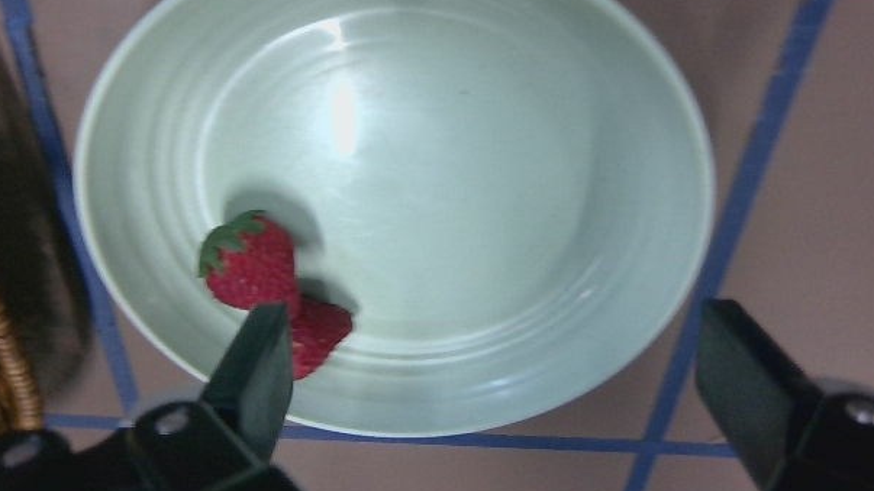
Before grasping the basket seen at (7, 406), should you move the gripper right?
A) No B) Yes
A) No
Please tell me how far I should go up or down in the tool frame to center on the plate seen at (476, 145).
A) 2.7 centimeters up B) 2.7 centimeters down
A) 2.7 centimeters up
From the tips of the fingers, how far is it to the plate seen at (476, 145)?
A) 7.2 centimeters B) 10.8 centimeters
A) 7.2 centimeters
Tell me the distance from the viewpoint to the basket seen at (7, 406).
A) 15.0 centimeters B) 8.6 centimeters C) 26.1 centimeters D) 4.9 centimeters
C) 26.1 centimeters
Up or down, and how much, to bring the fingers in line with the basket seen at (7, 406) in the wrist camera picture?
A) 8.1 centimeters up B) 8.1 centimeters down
B) 8.1 centimeters down
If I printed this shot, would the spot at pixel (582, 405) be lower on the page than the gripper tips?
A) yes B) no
A) yes
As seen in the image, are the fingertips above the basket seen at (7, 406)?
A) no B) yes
B) yes
